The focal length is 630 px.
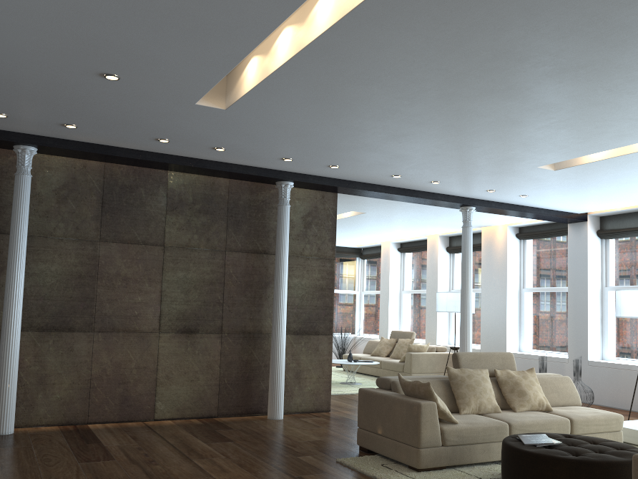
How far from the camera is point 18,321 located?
21.0 feet

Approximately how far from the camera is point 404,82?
4.64 m

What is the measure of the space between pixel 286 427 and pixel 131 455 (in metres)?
2.00

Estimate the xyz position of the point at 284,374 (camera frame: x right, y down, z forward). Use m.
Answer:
(-0.42, 1.64, 7.71)

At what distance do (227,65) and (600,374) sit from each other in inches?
314

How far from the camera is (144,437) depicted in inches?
249

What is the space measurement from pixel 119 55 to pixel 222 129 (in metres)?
1.78

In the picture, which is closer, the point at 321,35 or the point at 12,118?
the point at 321,35

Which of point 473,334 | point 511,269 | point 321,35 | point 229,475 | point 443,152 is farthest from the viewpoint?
point 473,334

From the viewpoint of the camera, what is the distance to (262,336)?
7.91 meters

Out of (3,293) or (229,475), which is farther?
(3,293)

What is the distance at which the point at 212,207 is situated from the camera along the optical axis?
7.75 metres

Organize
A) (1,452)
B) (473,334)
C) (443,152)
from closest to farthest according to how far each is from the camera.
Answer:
(1,452), (443,152), (473,334)

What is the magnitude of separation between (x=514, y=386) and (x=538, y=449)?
5.55 feet

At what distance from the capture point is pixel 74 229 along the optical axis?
23.0ft

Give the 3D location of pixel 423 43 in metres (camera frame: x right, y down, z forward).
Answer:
(0.65, -1.22, 3.96)

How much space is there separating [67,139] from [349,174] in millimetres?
3219

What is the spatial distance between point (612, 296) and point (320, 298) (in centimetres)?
496

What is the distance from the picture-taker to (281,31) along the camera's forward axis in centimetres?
446

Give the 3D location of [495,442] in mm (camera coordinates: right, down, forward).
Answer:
(1568, 1799, 5590)

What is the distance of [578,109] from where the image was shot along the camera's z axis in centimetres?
509

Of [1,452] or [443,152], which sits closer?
[1,452]

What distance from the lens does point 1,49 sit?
4.32 metres
